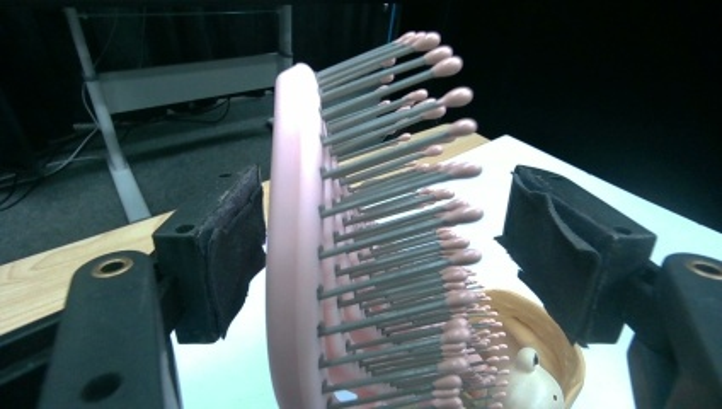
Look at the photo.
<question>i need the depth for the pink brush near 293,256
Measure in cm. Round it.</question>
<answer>7cm</answer>
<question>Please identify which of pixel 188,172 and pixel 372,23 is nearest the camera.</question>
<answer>pixel 188,172</answer>
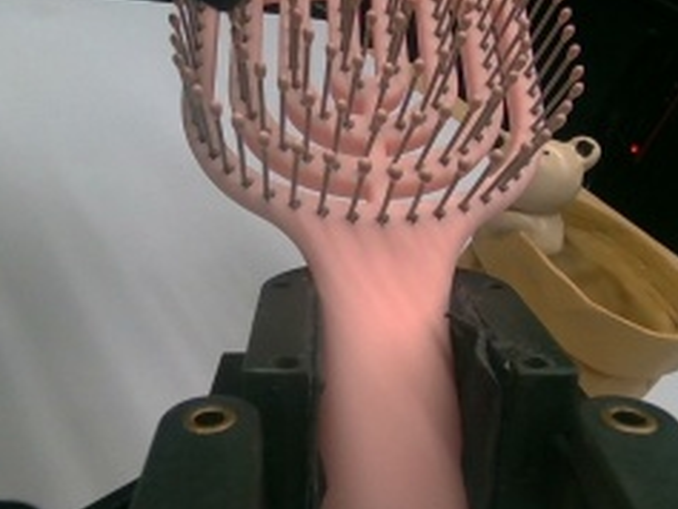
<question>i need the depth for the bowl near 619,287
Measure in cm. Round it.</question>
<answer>23cm</answer>
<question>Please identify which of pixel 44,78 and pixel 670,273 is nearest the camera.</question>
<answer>pixel 670,273</answer>
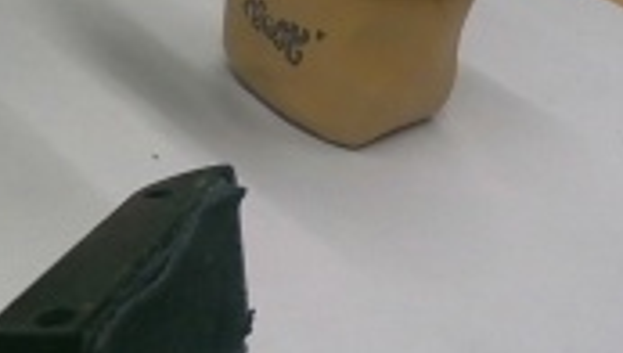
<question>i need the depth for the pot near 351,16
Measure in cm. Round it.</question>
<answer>24cm</answer>
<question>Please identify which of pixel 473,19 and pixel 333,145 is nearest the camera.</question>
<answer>pixel 333,145</answer>
